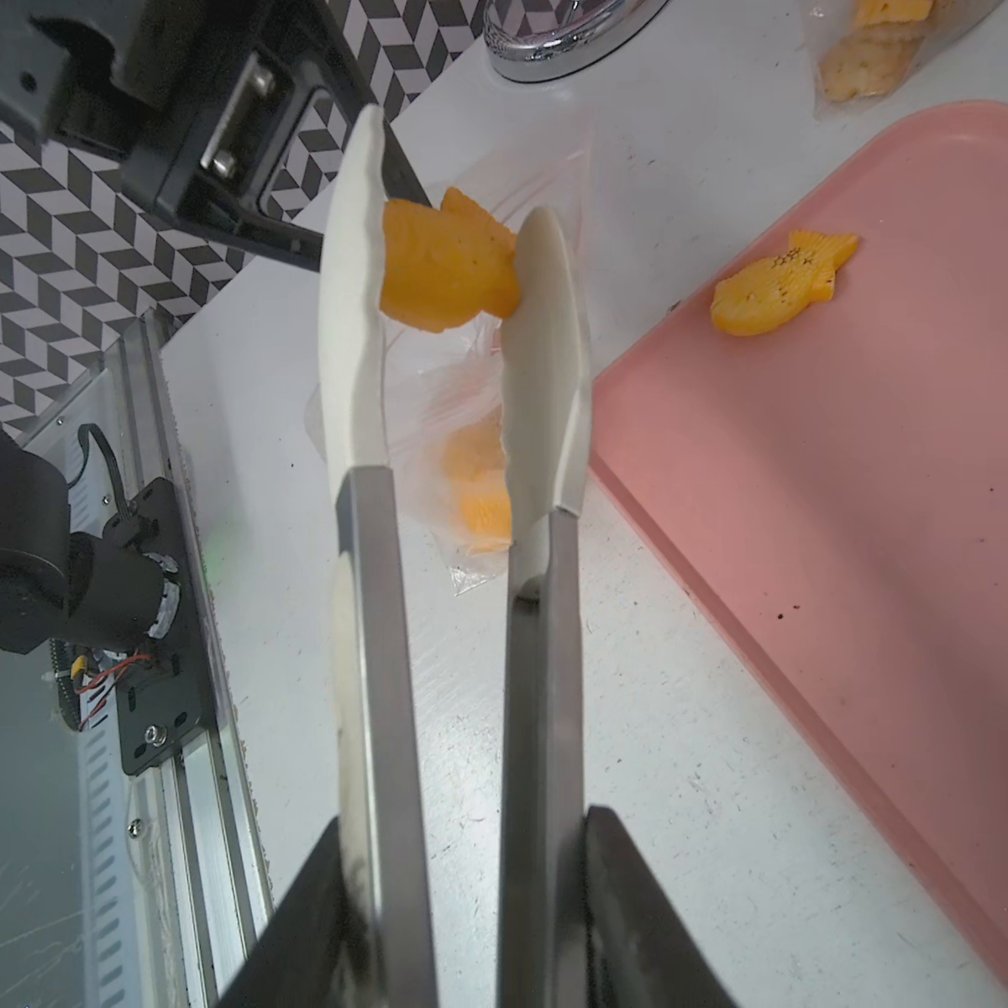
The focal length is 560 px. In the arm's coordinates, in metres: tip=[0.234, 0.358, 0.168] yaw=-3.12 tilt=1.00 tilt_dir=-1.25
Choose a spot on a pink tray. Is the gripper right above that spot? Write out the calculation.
Pink tray: pixel (909, 480)
Where the gripper would land: (603, 841)
Offset right in the image ≈ 0.130 m
Offset up in the image ≈ 0.116 m
Image right, in the arm's axes = (cos(yaw), sin(yaw)) = (cos(-3.12), sin(-3.12)) = (-1.000, -0.022)
Image up, in the arm's axes = (-sin(yaw), cos(yaw)) = (0.022, -1.000)
Move = offset right · image right + offset up · image up = 0.130 · (-1.000, -0.022) + 0.116 · (0.022, -1.000) = (-0.127, -0.119) m
Target = tip + move = (0.234, 0.358) + (-0.127, -0.119) = (0.107, 0.239) m
Distance to move = √((-0.127)² + (-0.119)²) = 0.174 m
Lined up (within 0.02 m)? 0.174 ≥ 0.02, so no
